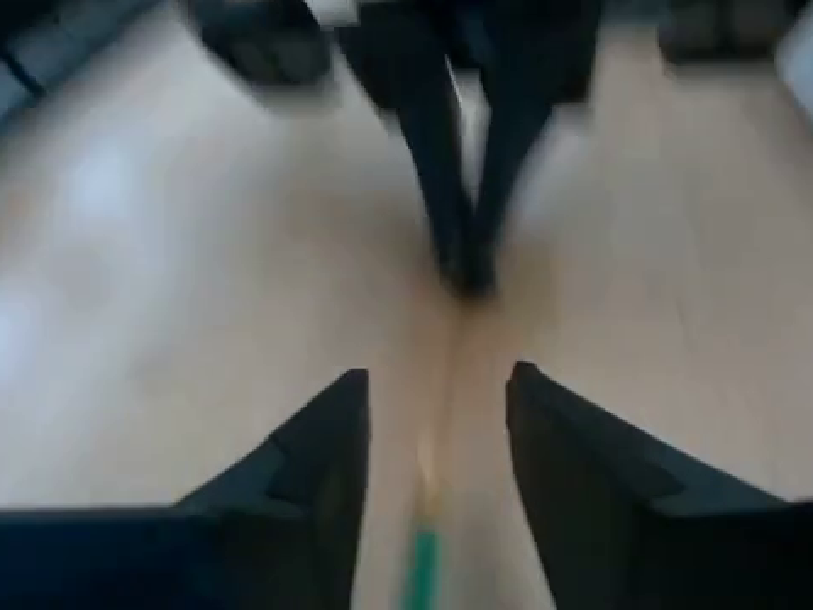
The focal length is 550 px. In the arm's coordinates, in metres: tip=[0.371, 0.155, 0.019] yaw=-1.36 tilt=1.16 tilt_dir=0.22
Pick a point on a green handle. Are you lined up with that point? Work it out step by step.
Green handle: at (424, 551)
Going straight down, the gripper lands at: (432, 480)
Error right in the image ≈ -0.003 m
Error up in the image ≈ -0.017 m
Image right, in the arm's axes = (cos(yaw), sin(yaw)) = (cos(-1.36), sin(-1.36)) = (0.209, -0.978)
Image up, in the arm's axes = (-sin(yaw), cos(yaw)) = (0.978, 0.209)
Move = error right × image right + error up × image up = -0.003 × (0.209, -0.978) + (-0.017) × (0.978, 0.209) = (-0.017, -0.001) m
Goal = tip + move = (0.371, 0.155) + (-0.017, -0.001) = (0.354, 0.154) m
Distance to move = √((-0.017)² + (-0.001)²) = 0.017 m
Lined up (within 0.02 m)? 0.017 < 0.02, so yes
